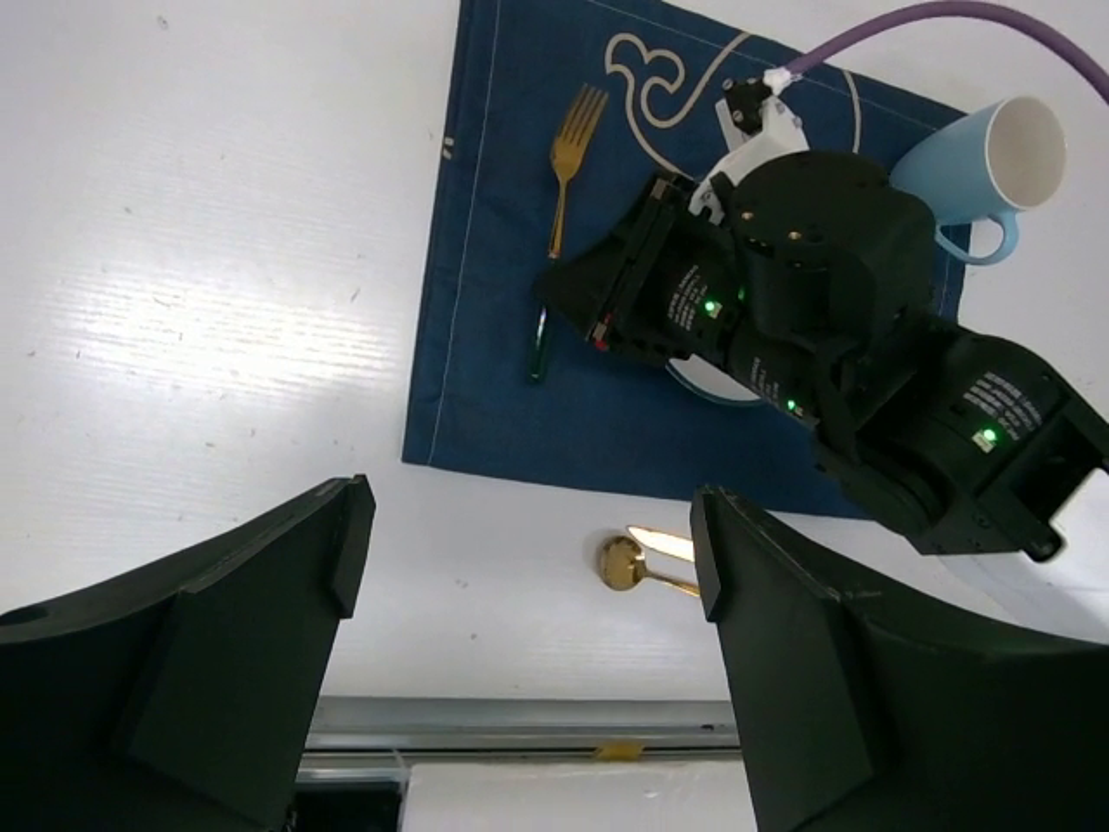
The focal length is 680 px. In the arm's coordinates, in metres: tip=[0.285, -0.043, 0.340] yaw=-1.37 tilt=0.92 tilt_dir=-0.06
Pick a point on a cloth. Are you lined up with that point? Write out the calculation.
Cloth: pixel (610, 425)
Where the gripper would land if lowered vertically: (393, 442)
Error right in the picture: about 0.158 m
Error up in the picture: about 0.012 m
Picture right, in the arm's axes = (cos(yaw), sin(yaw)) = (cos(-1.37), sin(-1.37)) = (0.199, -0.980)
Picture up, in the arm's axes = (-sin(yaw), cos(yaw)) = (0.980, 0.199)
Move = error right * picture right + error up * picture up = 0.158 * (0.199, -0.980) + 0.012 * (0.980, 0.199) = (0.043, -0.152) m
Target = tip + move = (0.285, -0.043) + (0.043, -0.152) = (0.328, -0.195) m
Distance to move = sqrt(0.043^2 + (-0.152)^2) = 0.158 m
Lined up (within 0.02 m)? 0.158 >= 0.02, so no
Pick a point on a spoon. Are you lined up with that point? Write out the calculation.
Spoon: pixel (626, 571)
Where the gripper would land if lowered vertically: (393, 442)
Error right in the picture: about 0.170 m
Error up in the picture: about -0.098 m
Picture right, in the arm's axes = (cos(yaw), sin(yaw)) = (cos(-1.37), sin(-1.37)) = (0.199, -0.980)
Picture up, in the arm's axes = (-sin(yaw), cos(yaw)) = (0.980, 0.199)
Move = error right * picture right + error up * picture up = 0.170 * (0.199, -0.980) + (-0.098) * (0.980, 0.199) = (-0.062, -0.186) m
Target = tip + move = (0.285, -0.043) + (-0.062, -0.186) = (0.223, -0.229) m
Distance to move = sqrt((-0.062)^2 + (-0.186)^2) = 0.196 m
Lined up (within 0.02 m)? 0.196 >= 0.02, so no
